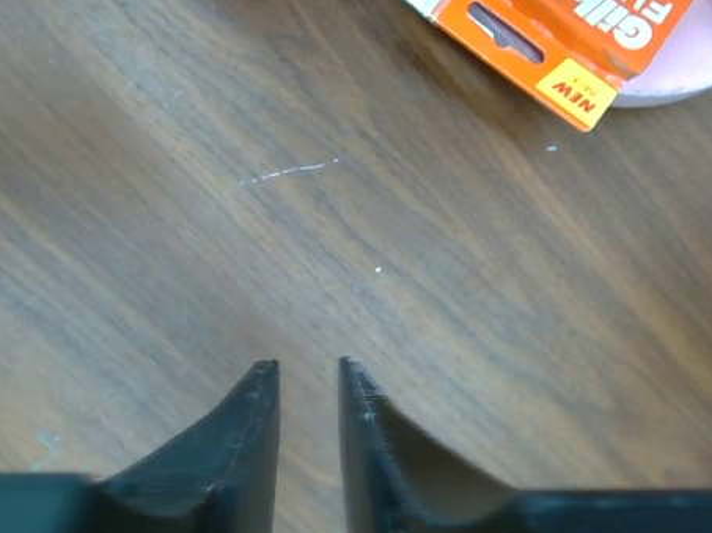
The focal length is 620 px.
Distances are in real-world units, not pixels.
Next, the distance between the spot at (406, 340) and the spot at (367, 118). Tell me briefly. Estimated: 4.0 inches.
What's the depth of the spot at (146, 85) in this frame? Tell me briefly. Somewhere near 10.7 inches.
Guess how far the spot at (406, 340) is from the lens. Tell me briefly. 11.0 inches or so.
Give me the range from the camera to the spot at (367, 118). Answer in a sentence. The depth is 11.2 inches.
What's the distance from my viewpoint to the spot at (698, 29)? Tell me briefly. About 10.8 inches from the camera.
